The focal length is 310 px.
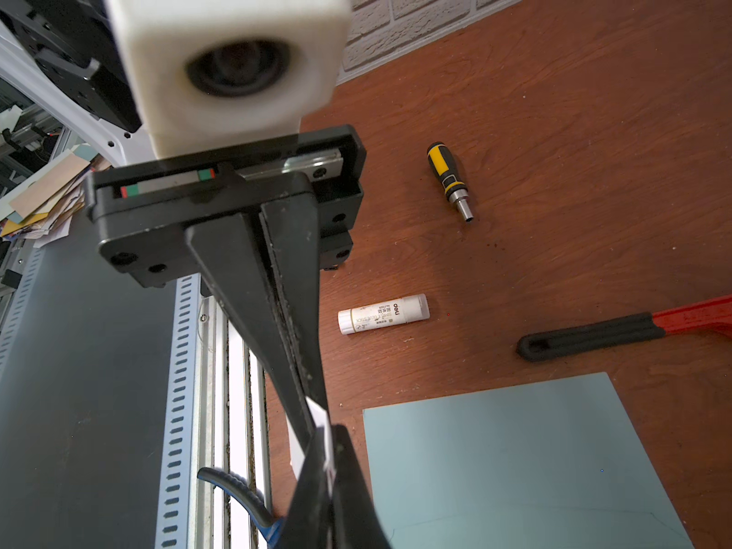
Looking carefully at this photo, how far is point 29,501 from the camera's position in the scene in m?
0.35

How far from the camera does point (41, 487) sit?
35.2cm

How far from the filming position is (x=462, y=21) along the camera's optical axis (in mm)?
617

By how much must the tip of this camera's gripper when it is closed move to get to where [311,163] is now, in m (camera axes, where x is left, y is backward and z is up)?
(0.009, -0.026, 0.090)

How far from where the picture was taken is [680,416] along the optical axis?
0.920 ft

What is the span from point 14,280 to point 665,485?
959 mm

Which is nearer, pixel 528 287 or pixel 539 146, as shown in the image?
pixel 528 287

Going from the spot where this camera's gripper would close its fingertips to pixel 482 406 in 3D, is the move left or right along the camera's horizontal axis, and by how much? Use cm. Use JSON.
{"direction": "right", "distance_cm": 11.9}

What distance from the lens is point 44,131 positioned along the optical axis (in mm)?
808

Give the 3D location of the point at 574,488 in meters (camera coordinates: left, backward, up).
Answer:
(-0.163, -0.271, -0.159)

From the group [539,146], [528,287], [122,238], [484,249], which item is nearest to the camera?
[122,238]

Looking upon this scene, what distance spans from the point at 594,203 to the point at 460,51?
33.2 cm

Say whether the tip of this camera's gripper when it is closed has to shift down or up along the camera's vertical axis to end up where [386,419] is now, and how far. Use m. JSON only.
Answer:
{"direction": "down", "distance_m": 0.087}

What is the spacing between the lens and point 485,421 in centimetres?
30.1

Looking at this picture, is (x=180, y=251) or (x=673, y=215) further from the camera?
(x=673, y=215)

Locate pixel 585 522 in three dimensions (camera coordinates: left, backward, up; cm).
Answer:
(-16.4, -26.2, -17.7)

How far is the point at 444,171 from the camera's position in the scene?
400 millimetres

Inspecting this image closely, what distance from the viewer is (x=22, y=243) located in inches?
22.83

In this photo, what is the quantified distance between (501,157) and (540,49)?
20.4 centimetres

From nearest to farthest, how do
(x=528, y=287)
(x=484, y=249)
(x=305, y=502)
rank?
1. (x=305, y=502)
2. (x=528, y=287)
3. (x=484, y=249)

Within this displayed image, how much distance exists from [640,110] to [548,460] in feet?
1.29

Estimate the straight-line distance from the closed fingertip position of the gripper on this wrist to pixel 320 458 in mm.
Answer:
18

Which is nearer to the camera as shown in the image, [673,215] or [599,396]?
[599,396]

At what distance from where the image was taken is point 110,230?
3.40 inches

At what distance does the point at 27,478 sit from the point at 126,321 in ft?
0.71

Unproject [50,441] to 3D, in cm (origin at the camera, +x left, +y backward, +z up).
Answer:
(43.2, -37.6, -21.6)
